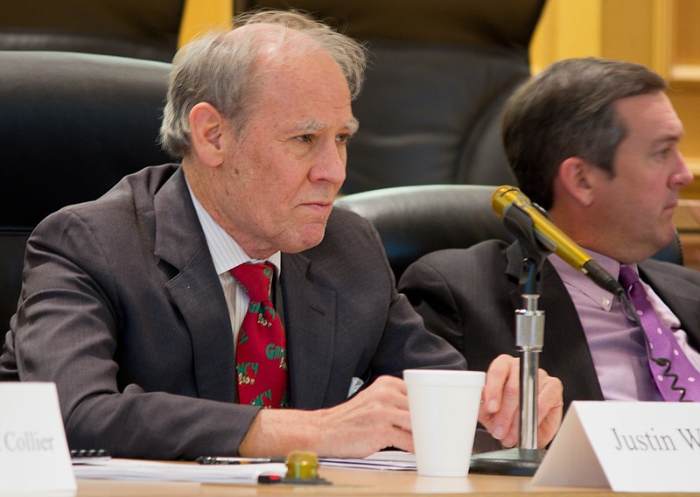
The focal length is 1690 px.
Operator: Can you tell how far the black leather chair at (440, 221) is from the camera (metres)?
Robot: Roughly 2.48 m
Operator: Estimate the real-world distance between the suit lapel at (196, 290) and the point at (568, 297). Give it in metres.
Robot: Roughly 0.64 m
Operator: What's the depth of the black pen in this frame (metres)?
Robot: Roughly 1.58 m
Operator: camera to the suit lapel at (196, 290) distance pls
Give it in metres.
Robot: Roughly 1.97 m
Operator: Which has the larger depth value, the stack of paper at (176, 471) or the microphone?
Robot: The microphone
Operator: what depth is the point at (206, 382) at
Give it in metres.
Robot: Roughly 1.96 m
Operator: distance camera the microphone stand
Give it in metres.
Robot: Roughly 1.72 m
